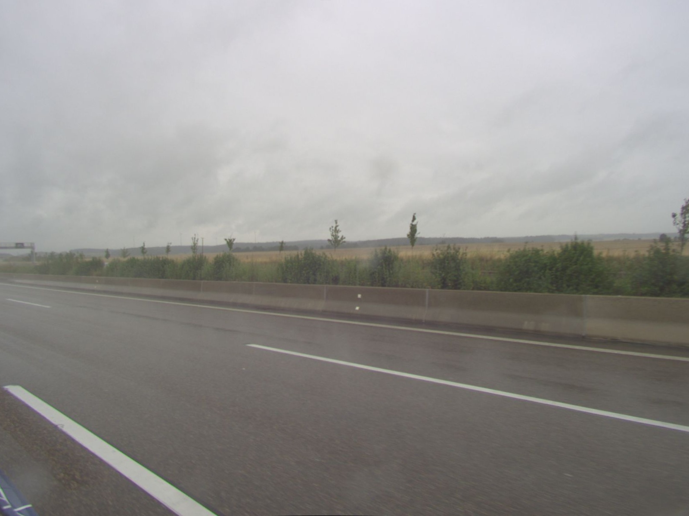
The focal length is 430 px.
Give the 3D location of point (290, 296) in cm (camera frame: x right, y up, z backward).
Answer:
(-179, -126, -1421)

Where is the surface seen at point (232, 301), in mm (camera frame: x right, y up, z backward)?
(-4211, -1579, -16009)

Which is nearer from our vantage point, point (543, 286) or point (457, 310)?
point (543, 286)

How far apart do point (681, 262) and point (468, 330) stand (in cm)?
415

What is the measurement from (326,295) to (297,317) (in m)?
1.52

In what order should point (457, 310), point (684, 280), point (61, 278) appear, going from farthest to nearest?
point (61, 278)
point (457, 310)
point (684, 280)

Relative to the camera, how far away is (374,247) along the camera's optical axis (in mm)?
12897

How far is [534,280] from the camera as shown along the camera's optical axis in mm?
9887

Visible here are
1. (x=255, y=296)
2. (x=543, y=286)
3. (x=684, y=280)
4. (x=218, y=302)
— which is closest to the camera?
(x=684, y=280)

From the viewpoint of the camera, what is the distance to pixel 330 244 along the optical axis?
1804 inches

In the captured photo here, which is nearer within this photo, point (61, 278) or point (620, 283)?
point (620, 283)

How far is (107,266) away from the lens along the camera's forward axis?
26.6 m

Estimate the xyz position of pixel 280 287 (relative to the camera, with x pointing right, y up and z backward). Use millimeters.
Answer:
(-2172, -988, -14479)

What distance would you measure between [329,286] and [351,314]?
51.9 inches

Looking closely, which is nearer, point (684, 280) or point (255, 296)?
point (684, 280)

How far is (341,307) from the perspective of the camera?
12.6 metres

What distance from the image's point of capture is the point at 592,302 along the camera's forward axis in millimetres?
8699

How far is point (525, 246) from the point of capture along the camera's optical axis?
1008 cm

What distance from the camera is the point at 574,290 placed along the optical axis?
9.16m

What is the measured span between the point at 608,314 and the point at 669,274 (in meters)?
1.29

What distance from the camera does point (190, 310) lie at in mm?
13955

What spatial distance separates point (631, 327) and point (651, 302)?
21.4 inches

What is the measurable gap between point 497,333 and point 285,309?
6846 millimetres
